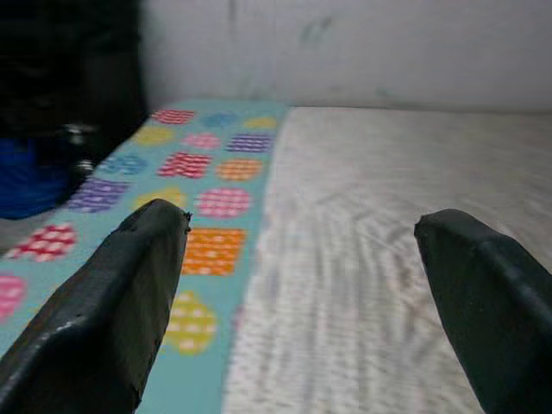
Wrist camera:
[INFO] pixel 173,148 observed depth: 1074 millimeters
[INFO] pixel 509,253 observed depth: 72 millimeters
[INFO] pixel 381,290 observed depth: 613 millimeters
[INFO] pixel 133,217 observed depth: 82 millimeters
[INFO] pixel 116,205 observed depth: 832 millimeters
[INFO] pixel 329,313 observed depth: 571 millimeters
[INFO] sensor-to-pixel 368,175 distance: 948 millimeters
